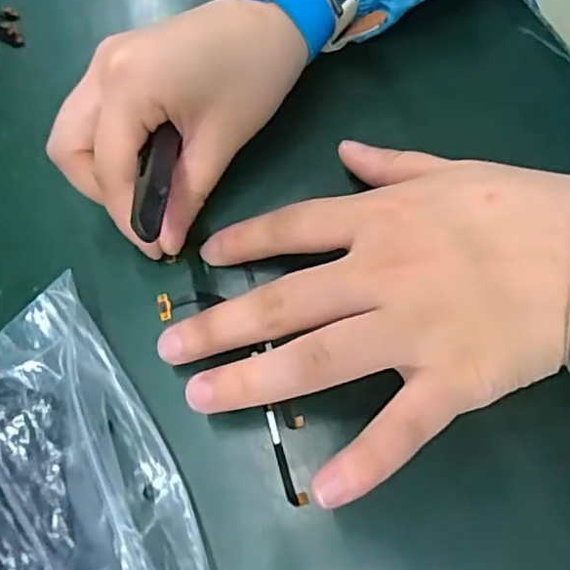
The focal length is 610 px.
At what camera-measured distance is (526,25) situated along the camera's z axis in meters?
0.264

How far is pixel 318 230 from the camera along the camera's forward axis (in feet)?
0.695

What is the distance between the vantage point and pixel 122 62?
0.200m

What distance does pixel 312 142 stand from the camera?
259 mm

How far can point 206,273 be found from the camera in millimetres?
241

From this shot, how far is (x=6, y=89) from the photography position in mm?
282

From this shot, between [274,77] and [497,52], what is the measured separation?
114 millimetres

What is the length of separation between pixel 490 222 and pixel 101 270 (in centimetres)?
15.1

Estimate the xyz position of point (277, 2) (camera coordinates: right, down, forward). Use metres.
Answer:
(-0.003, -0.111, 0.222)

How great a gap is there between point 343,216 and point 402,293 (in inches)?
1.36

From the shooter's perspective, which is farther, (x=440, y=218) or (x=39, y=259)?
(x=39, y=259)

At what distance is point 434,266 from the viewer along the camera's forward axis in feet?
0.608

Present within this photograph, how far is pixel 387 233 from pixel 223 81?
8.2 centimetres

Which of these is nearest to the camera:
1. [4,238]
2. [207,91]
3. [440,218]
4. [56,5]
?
[440,218]

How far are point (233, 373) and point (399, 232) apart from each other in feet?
0.219

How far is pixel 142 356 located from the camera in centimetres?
24.1

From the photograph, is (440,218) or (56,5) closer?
(440,218)

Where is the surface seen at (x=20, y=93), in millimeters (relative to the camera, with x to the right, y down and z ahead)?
(-125, -92, 279)

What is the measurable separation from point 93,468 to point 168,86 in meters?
0.123

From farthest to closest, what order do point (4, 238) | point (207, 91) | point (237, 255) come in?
point (4, 238) → point (237, 255) → point (207, 91)

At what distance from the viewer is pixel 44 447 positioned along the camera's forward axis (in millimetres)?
208

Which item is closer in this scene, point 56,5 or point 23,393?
point 23,393

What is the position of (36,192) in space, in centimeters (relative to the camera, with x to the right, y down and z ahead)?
(-10.7, -4.2, 26.4)
